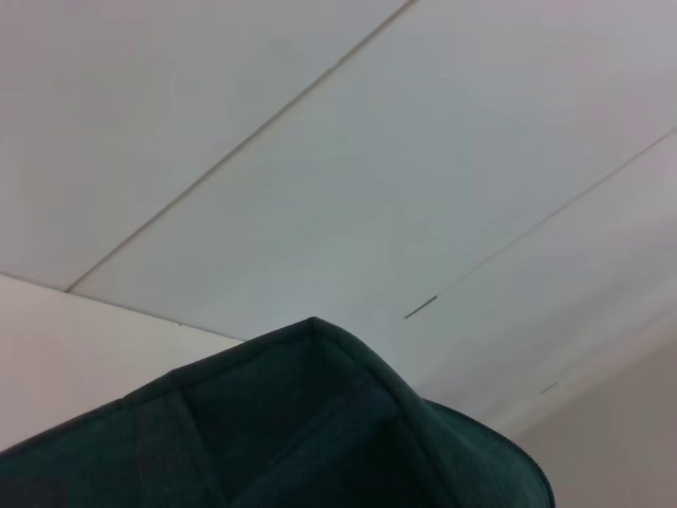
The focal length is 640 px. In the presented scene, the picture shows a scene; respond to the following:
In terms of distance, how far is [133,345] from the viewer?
453mm

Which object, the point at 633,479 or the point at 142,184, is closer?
the point at 142,184

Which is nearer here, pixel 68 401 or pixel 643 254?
pixel 68 401

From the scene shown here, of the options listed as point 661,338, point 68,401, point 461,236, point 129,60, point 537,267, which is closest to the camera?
point 129,60

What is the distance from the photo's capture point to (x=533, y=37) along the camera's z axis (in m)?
0.420

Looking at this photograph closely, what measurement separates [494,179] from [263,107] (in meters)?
0.249

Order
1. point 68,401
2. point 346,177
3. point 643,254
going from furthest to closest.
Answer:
point 643,254 > point 346,177 > point 68,401

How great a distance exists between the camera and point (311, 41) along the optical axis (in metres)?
0.345

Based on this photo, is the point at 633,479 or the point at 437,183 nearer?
the point at 437,183

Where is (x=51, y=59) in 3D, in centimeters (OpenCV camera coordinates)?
(-12.6, -8.9, 29.2)

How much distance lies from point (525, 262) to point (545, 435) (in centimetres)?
101.4

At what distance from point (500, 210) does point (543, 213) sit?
0.227 ft

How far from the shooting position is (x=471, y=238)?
0.614 metres

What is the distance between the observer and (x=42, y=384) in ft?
1.186

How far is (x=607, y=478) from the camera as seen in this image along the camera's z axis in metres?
1.506

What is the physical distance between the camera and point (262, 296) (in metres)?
0.538

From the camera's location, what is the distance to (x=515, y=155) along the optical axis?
20.73 inches

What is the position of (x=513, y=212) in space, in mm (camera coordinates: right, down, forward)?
(171, -42, 608)

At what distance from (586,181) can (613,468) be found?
3.687 ft

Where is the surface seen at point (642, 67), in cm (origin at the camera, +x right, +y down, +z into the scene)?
(24.1, -14.7, 50.5)

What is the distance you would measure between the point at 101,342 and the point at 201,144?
0.504ft

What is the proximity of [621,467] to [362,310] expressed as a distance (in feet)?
3.773

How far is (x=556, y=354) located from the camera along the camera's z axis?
1.120 meters
